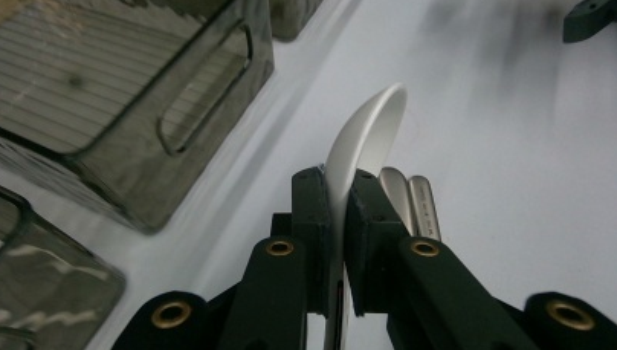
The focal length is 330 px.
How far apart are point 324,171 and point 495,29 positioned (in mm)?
250

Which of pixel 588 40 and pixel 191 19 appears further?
pixel 588 40

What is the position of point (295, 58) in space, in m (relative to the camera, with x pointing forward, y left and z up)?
(0.253, 0.010, 0.089)

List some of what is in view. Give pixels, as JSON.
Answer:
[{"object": "bins", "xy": [133, 90]}]

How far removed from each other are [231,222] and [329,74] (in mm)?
131

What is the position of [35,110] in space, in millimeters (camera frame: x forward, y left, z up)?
(223, 190, 45)

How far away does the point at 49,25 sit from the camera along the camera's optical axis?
273mm

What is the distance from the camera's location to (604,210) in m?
0.190

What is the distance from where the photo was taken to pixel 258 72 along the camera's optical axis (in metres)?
0.221

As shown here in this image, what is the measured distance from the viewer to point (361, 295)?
0.260ft

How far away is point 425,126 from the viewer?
0.721ft

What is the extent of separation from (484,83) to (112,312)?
27.3 centimetres

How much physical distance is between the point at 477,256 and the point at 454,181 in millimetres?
46

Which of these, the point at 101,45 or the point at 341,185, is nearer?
the point at 341,185

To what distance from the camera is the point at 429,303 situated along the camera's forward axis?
0.183 feet

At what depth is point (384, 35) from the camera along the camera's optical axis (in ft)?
0.879

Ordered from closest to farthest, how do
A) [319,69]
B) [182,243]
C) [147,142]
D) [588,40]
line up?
[147,142] < [182,243] < [319,69] < [588,40]

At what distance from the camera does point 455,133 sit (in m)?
0.217
